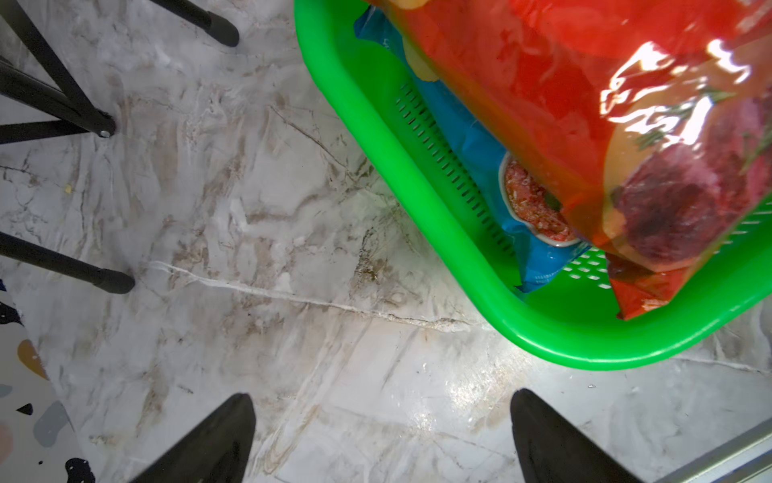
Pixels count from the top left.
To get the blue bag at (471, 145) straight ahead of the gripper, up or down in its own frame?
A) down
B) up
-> B) up
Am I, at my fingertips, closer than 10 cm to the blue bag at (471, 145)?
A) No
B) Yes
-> A) No
